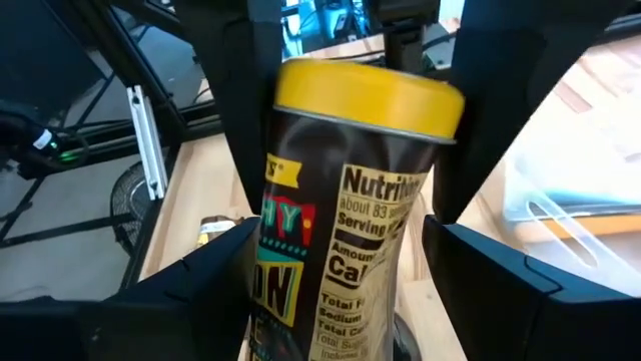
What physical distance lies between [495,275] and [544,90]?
0.134ft

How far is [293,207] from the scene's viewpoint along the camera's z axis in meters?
0.074

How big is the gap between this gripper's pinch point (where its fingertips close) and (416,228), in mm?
230

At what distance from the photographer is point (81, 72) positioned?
9.115ft

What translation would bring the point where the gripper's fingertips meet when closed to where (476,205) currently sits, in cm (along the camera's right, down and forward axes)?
(14.6, 0.8, 21.3)

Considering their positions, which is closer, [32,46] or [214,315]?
[214,315]

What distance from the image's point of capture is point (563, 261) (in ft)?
0.879

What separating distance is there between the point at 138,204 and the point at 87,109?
2.197m

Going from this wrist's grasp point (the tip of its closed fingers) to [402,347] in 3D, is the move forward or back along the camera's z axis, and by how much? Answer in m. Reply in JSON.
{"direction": "forward", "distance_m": 0.123}

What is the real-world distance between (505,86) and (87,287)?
1780 millimetres

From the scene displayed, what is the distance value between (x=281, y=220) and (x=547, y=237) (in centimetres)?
29.8

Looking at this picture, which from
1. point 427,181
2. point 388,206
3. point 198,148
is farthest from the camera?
point 198,148

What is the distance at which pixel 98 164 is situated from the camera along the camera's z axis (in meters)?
2.055

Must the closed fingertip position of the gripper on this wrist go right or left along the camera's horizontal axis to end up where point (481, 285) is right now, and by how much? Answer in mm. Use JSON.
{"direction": "right", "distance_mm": 27}

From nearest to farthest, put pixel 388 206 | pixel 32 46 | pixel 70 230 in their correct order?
1. pixel 388 206
2. pixel 70 230
3. pixel 32 46

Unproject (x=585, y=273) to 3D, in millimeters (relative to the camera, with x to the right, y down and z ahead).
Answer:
(214, 76, 258)

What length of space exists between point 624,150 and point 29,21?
338.4 cm

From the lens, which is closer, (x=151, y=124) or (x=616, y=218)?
(x=616, y=218)

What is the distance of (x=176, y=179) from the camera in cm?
45.1

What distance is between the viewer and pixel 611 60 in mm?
415

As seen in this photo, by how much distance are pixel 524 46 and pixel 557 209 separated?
29.1cm

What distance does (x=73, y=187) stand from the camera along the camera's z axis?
196.7 cm

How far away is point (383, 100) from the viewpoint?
63mm

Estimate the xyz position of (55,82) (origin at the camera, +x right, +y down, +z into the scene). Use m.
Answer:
(-2.087, -0.757, 2.555)

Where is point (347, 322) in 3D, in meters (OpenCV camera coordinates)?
(0.007, 0.033, 0.075)

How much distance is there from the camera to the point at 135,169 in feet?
3.415
